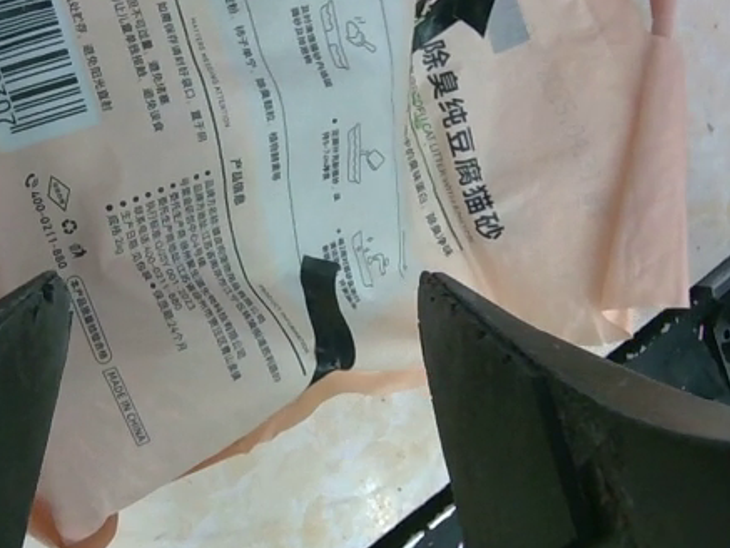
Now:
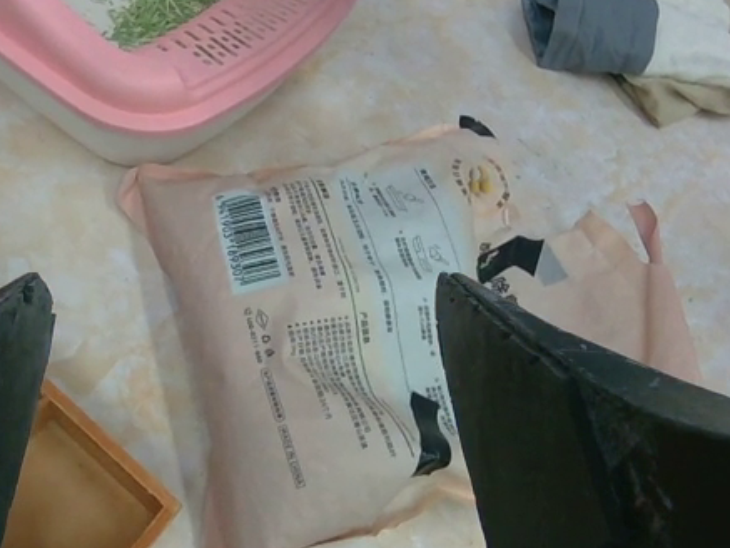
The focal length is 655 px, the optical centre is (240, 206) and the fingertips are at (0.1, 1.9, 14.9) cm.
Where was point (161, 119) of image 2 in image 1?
out of view
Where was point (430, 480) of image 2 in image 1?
[324, 380]
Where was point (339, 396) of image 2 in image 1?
[197, 309]
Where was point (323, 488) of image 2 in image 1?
[176, 437]
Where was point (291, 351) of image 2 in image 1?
[115, 248]
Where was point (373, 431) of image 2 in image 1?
[249, 355]
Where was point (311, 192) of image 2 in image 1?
out of view
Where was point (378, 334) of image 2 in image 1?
[258, 188]
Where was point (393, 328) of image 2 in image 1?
[282, 173]
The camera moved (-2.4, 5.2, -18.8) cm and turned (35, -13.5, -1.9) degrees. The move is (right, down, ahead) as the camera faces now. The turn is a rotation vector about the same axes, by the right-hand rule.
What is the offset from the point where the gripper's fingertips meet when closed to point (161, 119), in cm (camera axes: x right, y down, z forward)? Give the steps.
Same point in image 1: out of view, so can't triangulate
Depth ~ 39.4 cm
Right of the camera = (x - centre x) * depth / focal length = (161 - 240) * 39.4 / 655 = -4.8 cm
Down from the camera = (y - centre y) * depth / focal length = (119 - 206) * 39.4 / 655 = -5.2 cm
Offset = (right, down, depth) - fingertips = (-4.8, -5.2, 39.4) - (0.1, 1.9, 14.9) = (-4.9, -7.1, 24.5) cm
Between the fingers? no
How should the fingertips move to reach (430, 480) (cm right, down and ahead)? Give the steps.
Same point in image 1: (324, 380)
Lens distortion: small
Corrected for the turn = (324, 380) rotated by (-35, 13.5, 1.9) degrees = (568, 1043)
Parallax in y = 1043 - 480 = 563 px
Pixels from centre = 1043 - 206 = 837 px
Depth = (focal length * move down - pixels from centre * move ahead) / parallax = (655 * 5.2 - 837 * (-18.8)) / 563 = (3406 - (-15735.6)) / 563 = 19141.6 / 563 = 34.0 cm
Right of the camera = (x - centre x) * depth / focal length = (430 - 240) * 34.0 / 655 = 9.9 cm
Down from the camera = (y - centre y) * depth / focal length = (480 - 206) * 34.0 / 655 = 14.2 cm
Offset = (right, down, depth) - fingertips = (9.9, 14.2, 34.0) - (0.1, 1.9, 14.9) = (9.8, 12.3, 19.1) cm
Between the fingers? no
